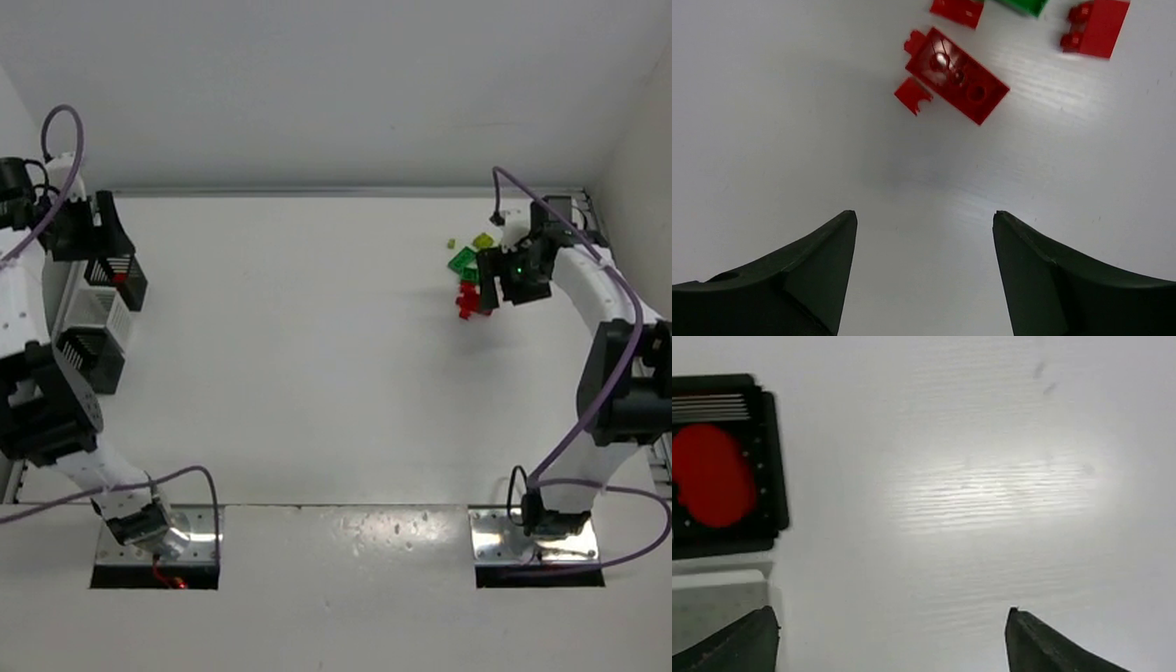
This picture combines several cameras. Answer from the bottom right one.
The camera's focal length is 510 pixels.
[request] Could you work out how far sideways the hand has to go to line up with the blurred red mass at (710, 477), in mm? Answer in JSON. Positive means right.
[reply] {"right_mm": -111}
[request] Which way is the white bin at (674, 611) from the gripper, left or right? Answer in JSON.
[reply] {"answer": "left"}
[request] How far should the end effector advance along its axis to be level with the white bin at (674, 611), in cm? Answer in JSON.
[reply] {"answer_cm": 6.6}
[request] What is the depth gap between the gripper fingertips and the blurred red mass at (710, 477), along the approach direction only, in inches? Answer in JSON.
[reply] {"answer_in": 5.8}
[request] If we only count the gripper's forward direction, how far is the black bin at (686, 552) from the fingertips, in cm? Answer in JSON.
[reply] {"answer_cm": 8.2}
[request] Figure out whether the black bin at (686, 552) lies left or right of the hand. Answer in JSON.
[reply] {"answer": "left"}
